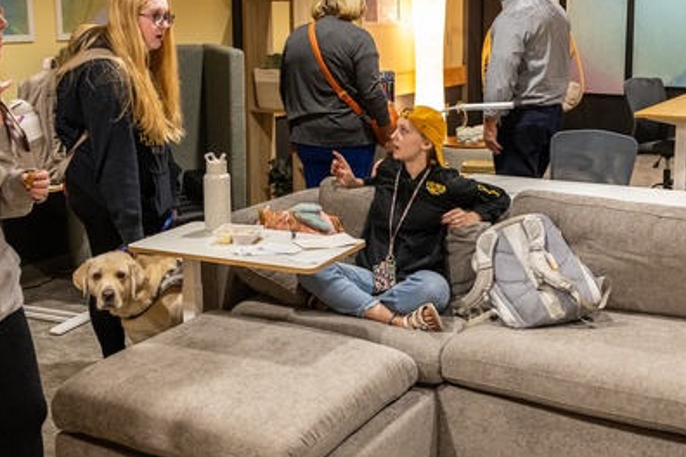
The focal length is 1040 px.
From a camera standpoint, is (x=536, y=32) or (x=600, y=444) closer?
(x=600, y=444)

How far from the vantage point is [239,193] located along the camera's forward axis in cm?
585

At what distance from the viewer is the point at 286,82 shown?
15.9 ft

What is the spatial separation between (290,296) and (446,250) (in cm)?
56

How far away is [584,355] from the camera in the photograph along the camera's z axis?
2.95 m

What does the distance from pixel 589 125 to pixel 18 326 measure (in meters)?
8.22

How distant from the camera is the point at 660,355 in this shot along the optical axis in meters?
2.93

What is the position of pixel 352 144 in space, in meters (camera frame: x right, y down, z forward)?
(0.05, -0.39, 4.80)

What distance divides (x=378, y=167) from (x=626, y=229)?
881mm

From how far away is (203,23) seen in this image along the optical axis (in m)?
6.52

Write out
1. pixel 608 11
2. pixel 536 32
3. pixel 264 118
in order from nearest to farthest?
pixel 536 32
pixel 264 118
pixel 608 11

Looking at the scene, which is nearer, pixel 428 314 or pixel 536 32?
pixel 428 314

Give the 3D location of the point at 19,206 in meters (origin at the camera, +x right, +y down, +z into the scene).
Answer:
(-0.73, -0.05, 2.40)

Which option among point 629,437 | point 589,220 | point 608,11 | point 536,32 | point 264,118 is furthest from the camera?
point 608,11

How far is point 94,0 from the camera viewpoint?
5.74 metres

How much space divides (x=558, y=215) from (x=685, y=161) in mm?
3320

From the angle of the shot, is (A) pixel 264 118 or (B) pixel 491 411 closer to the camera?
(B) pixel 491 411

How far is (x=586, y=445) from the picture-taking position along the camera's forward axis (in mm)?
2929

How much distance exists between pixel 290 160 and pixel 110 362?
144 inches

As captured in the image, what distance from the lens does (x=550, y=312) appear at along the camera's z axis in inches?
126

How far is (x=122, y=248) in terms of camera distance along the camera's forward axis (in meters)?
3.43

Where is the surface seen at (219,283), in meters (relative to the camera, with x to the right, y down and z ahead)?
(-0.43, 0.19, 3.64)

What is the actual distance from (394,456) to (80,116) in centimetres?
139
